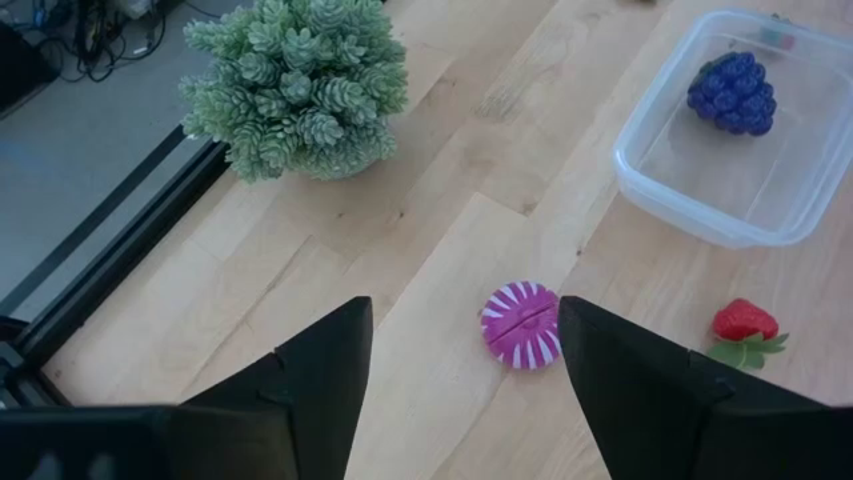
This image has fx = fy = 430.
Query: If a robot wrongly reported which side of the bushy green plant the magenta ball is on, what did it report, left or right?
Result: left
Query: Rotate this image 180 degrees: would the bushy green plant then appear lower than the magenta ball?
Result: yes
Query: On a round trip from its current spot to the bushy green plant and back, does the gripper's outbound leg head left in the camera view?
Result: yes
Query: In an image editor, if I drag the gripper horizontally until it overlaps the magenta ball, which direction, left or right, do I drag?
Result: right
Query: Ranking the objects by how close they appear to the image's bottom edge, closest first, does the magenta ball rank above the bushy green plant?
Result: yes
